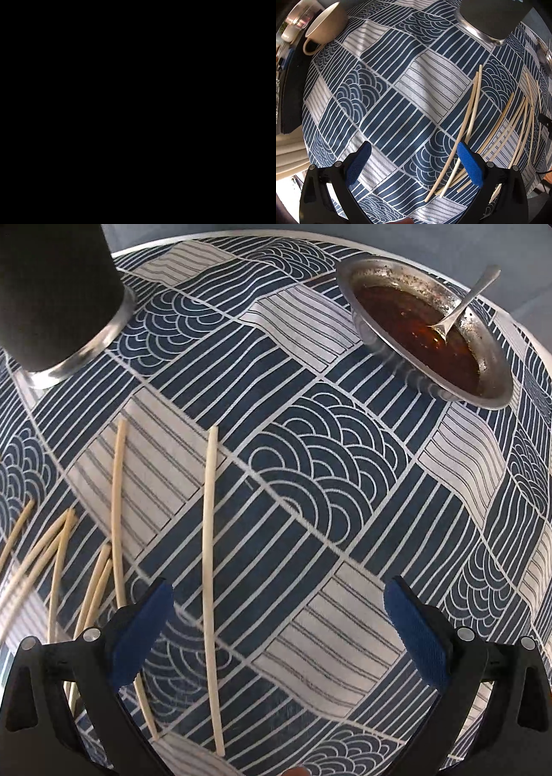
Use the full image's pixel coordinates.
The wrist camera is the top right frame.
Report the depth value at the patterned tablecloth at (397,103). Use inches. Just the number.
5.1
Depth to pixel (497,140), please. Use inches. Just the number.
4.7
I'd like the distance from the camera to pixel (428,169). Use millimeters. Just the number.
125
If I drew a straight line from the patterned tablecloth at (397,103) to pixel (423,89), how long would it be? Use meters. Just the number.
0.037
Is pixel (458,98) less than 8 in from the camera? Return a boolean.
true
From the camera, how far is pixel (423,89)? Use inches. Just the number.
5.1
